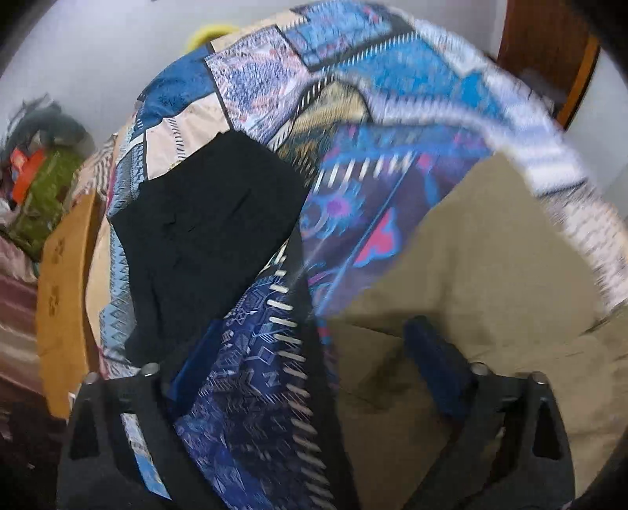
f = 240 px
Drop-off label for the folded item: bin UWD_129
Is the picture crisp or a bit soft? A bit soft and blurry
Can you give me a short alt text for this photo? A two-jawed gripper reaches over black and tan cloth lying on a blue patchwork-patterned fabric.
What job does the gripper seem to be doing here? Handling or folding cloth items
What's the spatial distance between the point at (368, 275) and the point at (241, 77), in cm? Roughly 41.9 centimeters.
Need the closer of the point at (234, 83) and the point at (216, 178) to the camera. The point at (216, 178), it seems.
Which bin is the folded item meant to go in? UWD_129
